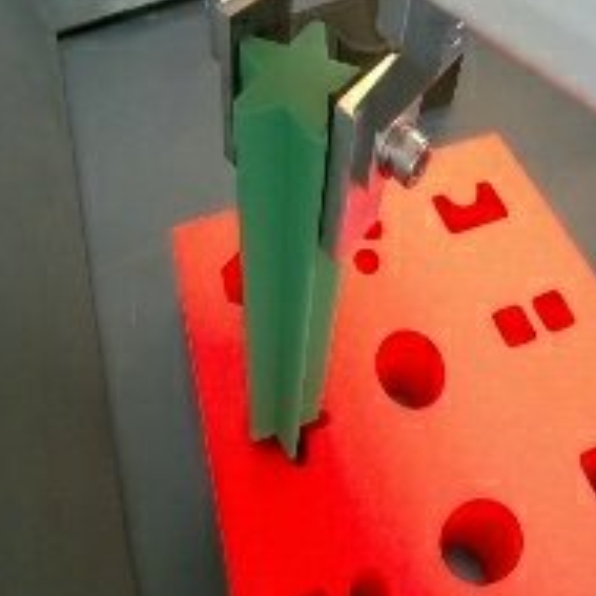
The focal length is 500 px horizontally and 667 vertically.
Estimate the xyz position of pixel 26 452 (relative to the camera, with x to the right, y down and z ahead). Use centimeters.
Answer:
(-13.4, 5.7, 23.5)

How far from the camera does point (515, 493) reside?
23.1 centimetres

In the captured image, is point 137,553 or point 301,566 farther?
point 137,553

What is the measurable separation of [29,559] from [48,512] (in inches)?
0.81

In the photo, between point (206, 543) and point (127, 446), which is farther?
point (127, 446)

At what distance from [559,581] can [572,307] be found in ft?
0.378

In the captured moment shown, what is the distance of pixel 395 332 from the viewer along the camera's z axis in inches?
10.68

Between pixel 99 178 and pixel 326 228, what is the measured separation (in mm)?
309

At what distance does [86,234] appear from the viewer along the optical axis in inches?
14.39

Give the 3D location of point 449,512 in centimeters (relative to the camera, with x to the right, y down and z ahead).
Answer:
(6.7, 7.2, 22.6)

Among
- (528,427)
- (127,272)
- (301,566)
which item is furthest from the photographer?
(127,272)

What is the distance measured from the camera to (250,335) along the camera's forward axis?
183 millimetres

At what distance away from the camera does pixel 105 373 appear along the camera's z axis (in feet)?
1.022

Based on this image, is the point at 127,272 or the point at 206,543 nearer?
the point at 206,543

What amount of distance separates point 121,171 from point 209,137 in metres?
0.077

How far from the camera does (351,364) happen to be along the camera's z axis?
0.853 ft

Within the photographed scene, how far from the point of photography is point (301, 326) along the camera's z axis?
17.1 centimetres

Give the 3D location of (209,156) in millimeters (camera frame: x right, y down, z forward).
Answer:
(-74, -89, 408)

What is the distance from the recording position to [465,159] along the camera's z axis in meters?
0.334

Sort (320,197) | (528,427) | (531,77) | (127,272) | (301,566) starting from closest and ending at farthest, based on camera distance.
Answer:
(320,197), (301,566), (528,427), (127,272), (531,77)

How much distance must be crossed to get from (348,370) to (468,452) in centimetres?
6.3

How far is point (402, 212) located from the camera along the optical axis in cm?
31.1

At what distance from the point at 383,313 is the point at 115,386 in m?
0.169
